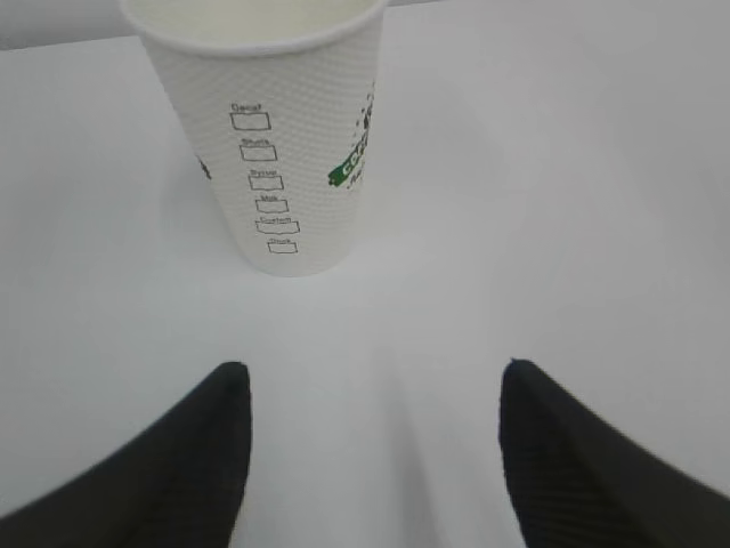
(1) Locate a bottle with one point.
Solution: Not in this picture
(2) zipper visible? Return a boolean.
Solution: False
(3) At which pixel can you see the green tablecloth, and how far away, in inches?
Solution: Not in this picture
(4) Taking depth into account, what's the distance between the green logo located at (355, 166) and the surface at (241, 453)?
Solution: About 5.4 in
